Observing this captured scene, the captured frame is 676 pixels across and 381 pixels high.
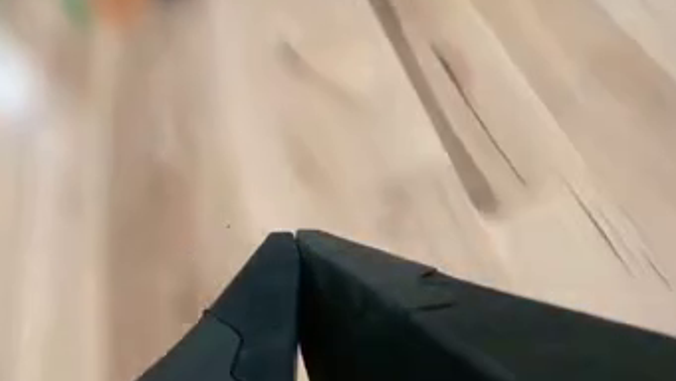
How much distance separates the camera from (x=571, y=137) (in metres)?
0.265

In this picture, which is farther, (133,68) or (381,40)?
(133,68)

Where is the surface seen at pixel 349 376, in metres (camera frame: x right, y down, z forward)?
(0.001, 0.018, 0.067)

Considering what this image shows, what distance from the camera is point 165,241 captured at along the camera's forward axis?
0.988 feet

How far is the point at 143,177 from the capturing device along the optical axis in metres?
0.333

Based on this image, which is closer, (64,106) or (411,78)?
(411,78)

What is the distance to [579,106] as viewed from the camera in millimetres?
273

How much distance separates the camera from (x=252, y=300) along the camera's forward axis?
7.9cm

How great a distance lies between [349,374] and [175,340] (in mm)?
218

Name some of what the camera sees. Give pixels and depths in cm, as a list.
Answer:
- worktop (389, 22): 33.9 cm

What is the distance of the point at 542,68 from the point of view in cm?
29.0

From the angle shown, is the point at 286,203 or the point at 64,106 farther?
the point at 64,106

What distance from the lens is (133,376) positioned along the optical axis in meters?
0.264

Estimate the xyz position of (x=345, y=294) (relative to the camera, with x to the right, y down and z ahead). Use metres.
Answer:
(0.001, 0.013, 0.081)

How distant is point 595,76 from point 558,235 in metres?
0.076

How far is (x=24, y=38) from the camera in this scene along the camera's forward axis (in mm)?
470

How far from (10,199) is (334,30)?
0.214m

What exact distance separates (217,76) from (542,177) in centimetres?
18.7
